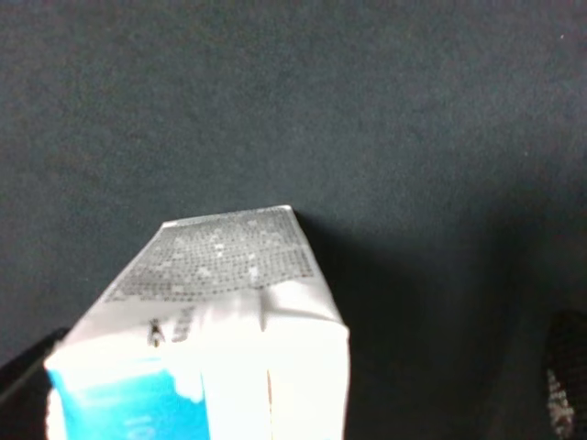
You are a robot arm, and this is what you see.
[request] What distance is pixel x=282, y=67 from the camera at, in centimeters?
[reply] The camera is 17.0 cm from pixel x=282, y=67.
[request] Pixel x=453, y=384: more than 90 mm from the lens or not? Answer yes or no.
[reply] Yes.
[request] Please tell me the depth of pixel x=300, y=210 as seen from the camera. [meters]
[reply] The depth is 0.178 m.
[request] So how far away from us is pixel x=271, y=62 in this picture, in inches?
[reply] Maybe 6.7 in.
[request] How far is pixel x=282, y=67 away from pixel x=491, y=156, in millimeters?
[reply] Somewhere around 72 mm.
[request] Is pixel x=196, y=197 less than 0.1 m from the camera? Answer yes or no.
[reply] No.
